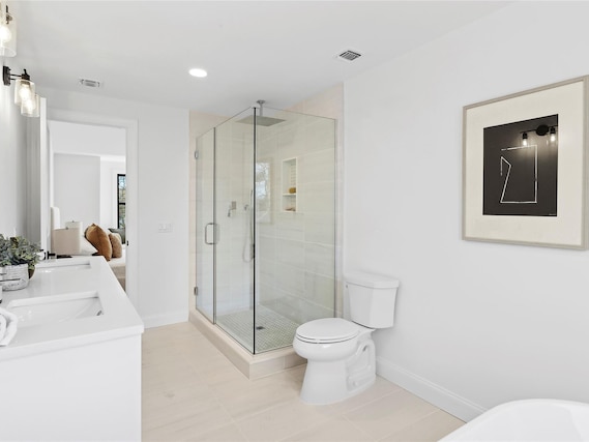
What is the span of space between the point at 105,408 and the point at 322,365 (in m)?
1.47

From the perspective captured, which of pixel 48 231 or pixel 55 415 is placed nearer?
pixel 55 415

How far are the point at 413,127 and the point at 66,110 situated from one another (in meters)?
2.99

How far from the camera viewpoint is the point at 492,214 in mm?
1956

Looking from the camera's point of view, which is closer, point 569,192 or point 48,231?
point 569,192

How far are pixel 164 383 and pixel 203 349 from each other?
2.09 ft

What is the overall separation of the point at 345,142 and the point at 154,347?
2436 mm

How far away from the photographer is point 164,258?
3757 millimetres

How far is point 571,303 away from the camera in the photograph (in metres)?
1.67

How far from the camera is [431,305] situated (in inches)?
90.6

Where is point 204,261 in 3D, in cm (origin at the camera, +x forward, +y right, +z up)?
(379, -95, -43)

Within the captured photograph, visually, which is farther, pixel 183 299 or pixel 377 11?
pixel 183 299

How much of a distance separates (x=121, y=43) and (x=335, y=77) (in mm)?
1545

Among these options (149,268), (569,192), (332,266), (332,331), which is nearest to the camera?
(569,192)

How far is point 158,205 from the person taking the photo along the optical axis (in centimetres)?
370

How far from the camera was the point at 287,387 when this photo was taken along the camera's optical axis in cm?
250

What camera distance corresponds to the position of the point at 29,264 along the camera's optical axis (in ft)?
5.76

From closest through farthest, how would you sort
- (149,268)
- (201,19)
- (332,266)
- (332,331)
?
(201,19) → (332,331) → (332,266) → (149,268)

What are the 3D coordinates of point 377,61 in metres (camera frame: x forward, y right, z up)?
(2.55, 0.59, 1.13)

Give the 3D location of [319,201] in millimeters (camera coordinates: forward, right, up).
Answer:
(3075, 211, 168)

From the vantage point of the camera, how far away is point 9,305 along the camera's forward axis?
1460 millimetres

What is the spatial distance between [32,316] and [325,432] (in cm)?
158

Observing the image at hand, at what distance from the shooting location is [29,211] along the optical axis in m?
2.93
